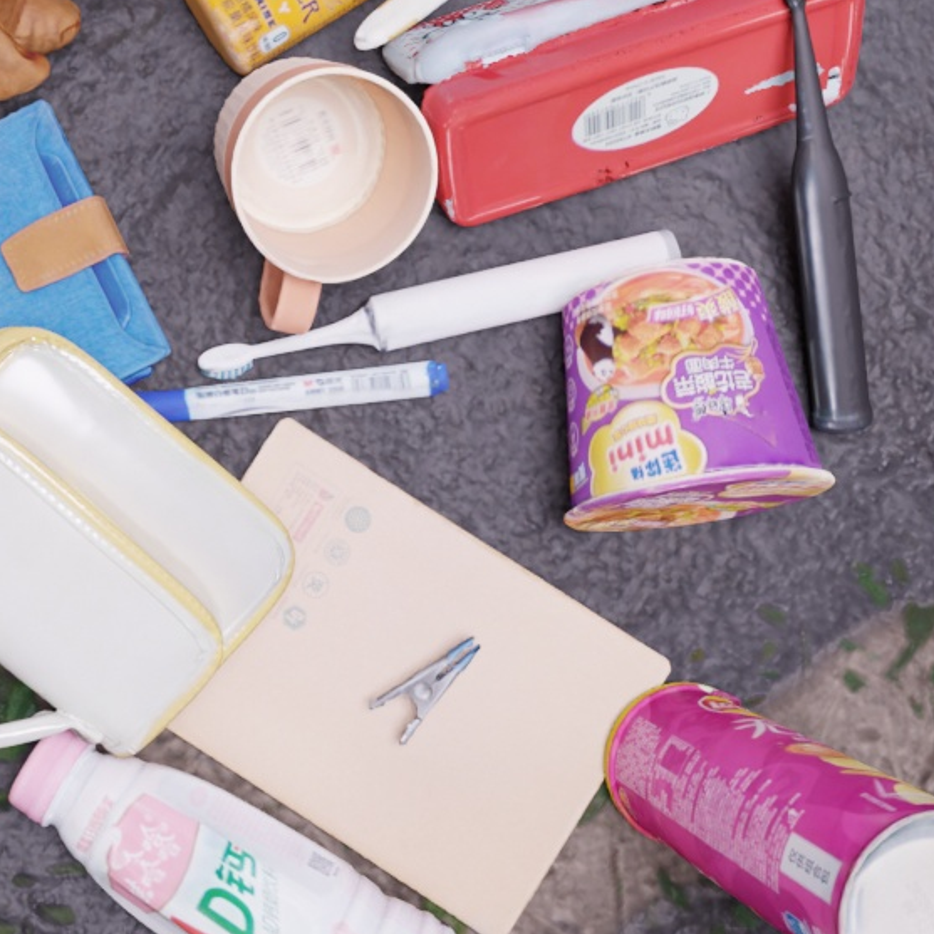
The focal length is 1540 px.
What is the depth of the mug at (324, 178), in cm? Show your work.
Opposite edges: (306, 56), (306, 331)
Actual span ~ 11.7 cm
Span in the image = 331 - 56 = 275 px
Distance = focal length * actual span / span in the image = 1540 * 11.7 / 275 = 65.5 cm
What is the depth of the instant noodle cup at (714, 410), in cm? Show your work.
Opposite edges: (569, 475), (834, 477)
Actual span ~ 11.3 cm
Span in the image = sqrt((834 - 569)**2 + (477 - 475)**2) = 265 px
Distance = focal length * actual span / span in the image = 1540 * 11.3 / 265 = 65.7 cm
